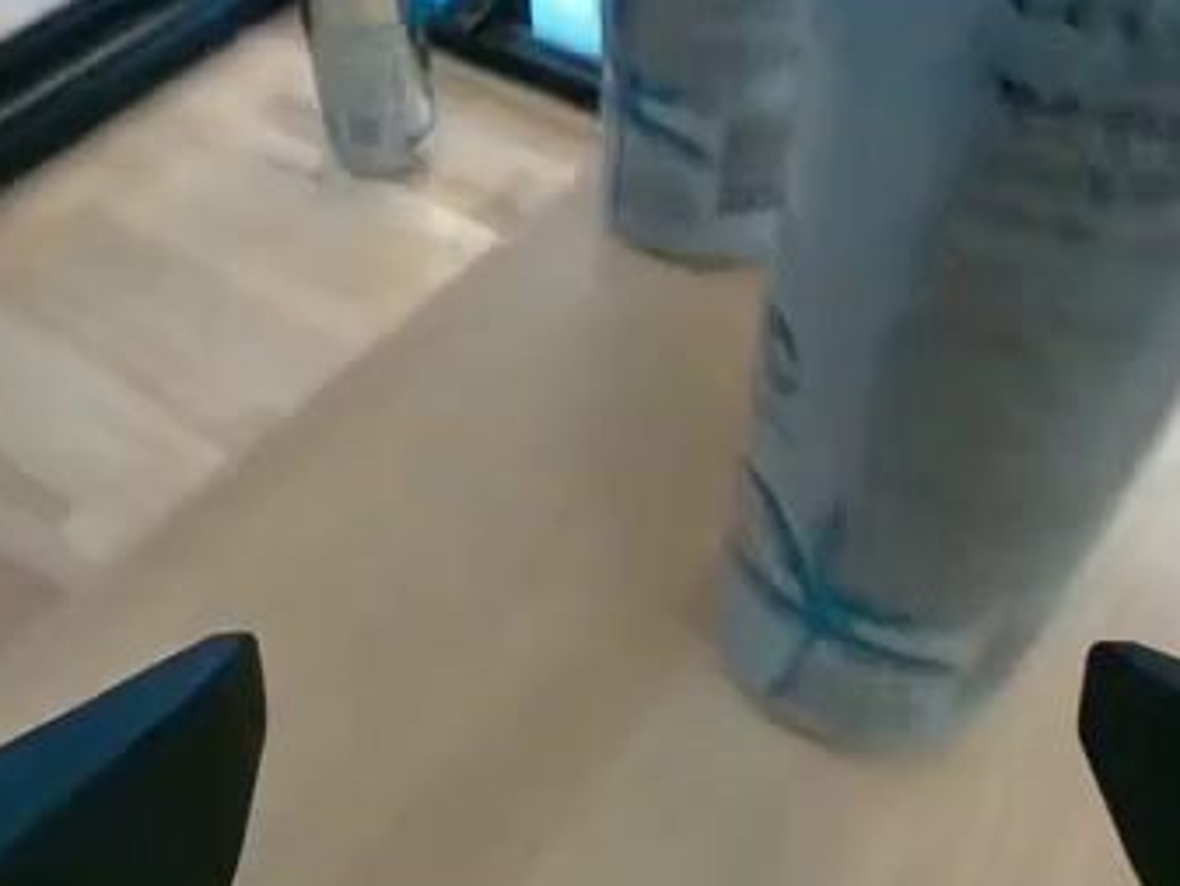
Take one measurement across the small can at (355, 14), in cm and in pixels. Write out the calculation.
Physical size ~ 4.6 cm
Endpoints: (305, 21), (413, 7)
Size in the image = sqrt((413 - 305)**2 + (21 - 7)**2) = 109 px
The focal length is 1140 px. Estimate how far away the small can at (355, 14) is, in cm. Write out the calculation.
Depth = focal length * physical size / size in the image = 1140 * 4.6 / 109 = 48.1 cm
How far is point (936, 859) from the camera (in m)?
0.195
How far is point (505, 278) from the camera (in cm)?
28.2
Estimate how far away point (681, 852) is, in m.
0.196
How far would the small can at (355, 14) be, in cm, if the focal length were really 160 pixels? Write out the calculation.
Depth = focal length * physical size / size in the image = 160 * 4.6 / 109 = 6.8 cm
